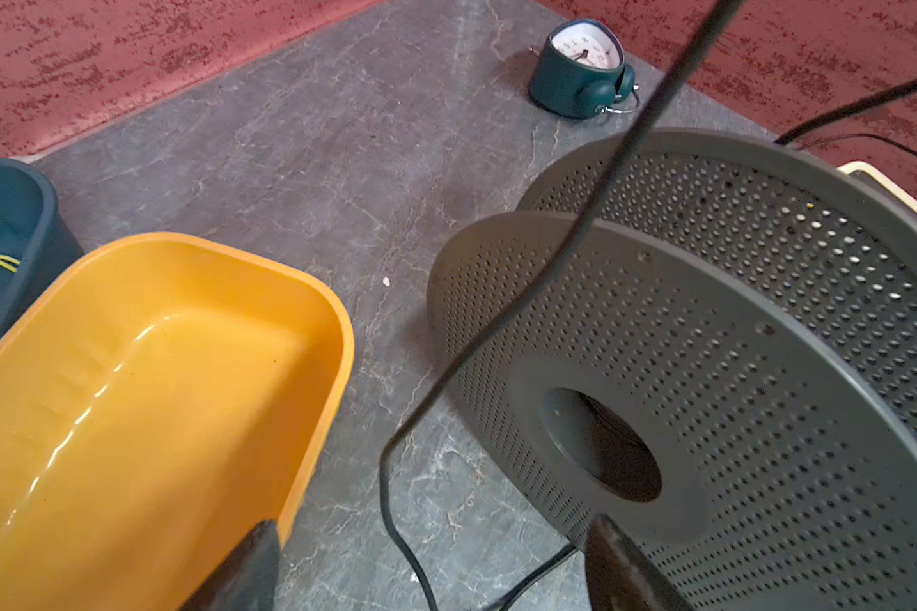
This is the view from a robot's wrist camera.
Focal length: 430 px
Q1. If the photo were a map with north at the top, would the green alarm clock be north of the dark grey perforated spool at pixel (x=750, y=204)?
Options: yes | no
A1. yes

Q2. If the green alarm clock were picked up and set down right beside the dark grey perforated spool, would it have moved mostly toward the camera or away from the camera?
Options: toward the camera | away from the camera
A2. toward the camera

Q3. Which is nearer to bumping into the bottom border of the picture: the dark grey perforated spool or the green alarm clock?
Options: the green alarm clock | the dark grey perforated spool
A3. the dark grey perforated spool

Q4. Would lifting the dark grey perforated spool straight up in the picture leave it on the left side of the image?
Options: yes | no
A4. no

Q5. Which direction should the green alarm clock be pushed, toward the camera or away from the camera, so it ends up the same distance from the lens as the dark grey perforated spool?
Options: away from the camera | toward the camera
A5. toward the camera

